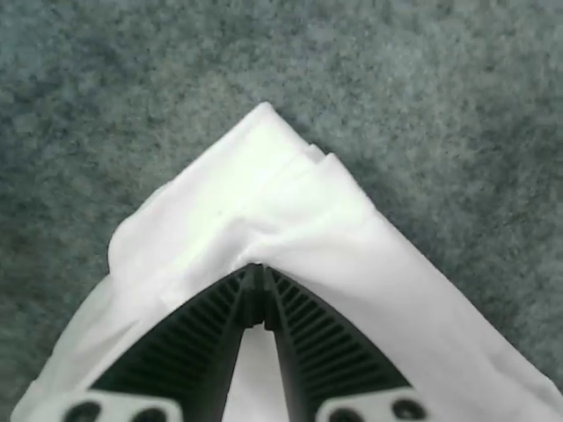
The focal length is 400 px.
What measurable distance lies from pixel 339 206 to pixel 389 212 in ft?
0.066

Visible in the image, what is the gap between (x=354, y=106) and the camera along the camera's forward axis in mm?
128

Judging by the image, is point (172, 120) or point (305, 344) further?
point (172, 120)

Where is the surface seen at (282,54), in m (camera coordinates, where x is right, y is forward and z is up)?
(-0.002, 0.124, 0.049)

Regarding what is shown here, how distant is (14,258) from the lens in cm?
13.0

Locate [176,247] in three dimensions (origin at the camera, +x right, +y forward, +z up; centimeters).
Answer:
(-3.6, 12.6, -1.1)

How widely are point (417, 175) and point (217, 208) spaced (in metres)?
0.067

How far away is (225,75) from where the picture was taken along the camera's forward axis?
12.4 cm

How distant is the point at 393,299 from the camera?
0.428 feet

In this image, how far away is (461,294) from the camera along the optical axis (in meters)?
0.136

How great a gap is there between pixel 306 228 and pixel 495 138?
6.9cm

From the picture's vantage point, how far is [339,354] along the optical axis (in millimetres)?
91

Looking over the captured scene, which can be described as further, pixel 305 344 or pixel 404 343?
pixel 404 343

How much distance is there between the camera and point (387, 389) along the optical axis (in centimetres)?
8.1

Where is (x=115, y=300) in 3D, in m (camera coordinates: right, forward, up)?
(-0.056, 0.129, -0.029)

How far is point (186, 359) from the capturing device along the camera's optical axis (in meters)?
0.090

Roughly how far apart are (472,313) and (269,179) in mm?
82

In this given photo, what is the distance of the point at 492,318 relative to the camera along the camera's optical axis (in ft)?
0.463

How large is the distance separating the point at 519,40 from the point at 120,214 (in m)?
0.140

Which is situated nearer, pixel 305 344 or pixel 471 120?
pixel 305 344

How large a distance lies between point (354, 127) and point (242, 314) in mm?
68
